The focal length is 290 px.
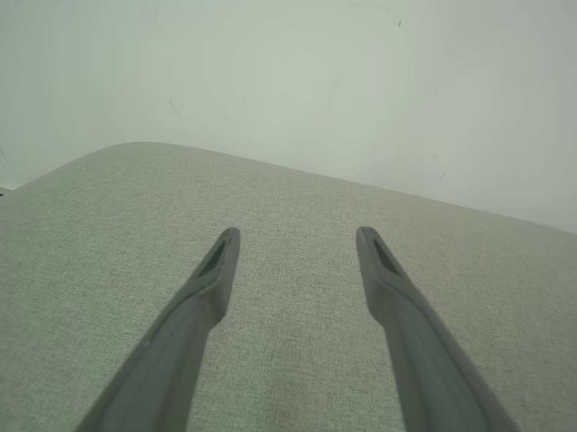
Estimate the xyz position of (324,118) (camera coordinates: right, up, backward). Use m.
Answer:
(0.072, 0.194, -0.585)

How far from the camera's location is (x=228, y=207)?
0.322 meters

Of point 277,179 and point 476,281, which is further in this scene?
point 277,179

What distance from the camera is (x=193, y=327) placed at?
7.7cm

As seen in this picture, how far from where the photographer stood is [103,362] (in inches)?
6.81

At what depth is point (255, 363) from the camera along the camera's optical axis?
18.6 centimetres

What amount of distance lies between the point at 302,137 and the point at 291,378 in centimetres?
50.4

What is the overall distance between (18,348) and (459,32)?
68.5cm

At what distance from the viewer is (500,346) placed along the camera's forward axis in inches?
8.71

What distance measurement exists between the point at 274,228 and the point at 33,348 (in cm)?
20.5

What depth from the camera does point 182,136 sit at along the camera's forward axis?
2.063 feet

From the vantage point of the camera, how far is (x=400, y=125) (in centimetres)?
57.6

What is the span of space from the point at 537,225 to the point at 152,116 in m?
0.744

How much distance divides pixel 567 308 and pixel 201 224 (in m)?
0.376

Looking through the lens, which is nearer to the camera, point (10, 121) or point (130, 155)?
point (130, 155)

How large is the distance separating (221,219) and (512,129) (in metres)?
0.592

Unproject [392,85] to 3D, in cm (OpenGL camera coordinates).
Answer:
(19.3, 24.3, -54.3)

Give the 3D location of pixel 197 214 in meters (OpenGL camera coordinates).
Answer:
(-0.094, 0.001, -0.305)

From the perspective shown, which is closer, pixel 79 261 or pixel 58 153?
pixel 79 261

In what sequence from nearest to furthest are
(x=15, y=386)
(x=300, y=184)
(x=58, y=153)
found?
1. (x=15, y=386)
2. (x=300, y=184)
3. (x=58, y=153)

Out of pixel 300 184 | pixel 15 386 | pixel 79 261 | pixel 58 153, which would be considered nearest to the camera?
pixel 15 386

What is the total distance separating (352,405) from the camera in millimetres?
173

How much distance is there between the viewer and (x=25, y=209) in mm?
281
